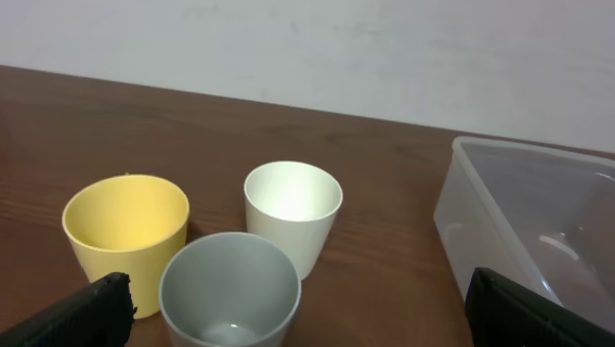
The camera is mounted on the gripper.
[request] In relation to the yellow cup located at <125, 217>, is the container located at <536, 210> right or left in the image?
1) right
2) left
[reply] 1)
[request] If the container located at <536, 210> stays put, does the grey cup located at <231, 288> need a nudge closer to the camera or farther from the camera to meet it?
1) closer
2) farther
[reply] 2)
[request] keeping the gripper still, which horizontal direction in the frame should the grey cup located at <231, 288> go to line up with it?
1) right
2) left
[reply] 1)
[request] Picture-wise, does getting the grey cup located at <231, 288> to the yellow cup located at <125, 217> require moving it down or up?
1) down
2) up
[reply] 2)
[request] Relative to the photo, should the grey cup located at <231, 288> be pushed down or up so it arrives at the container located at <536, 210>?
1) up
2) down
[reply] 1)
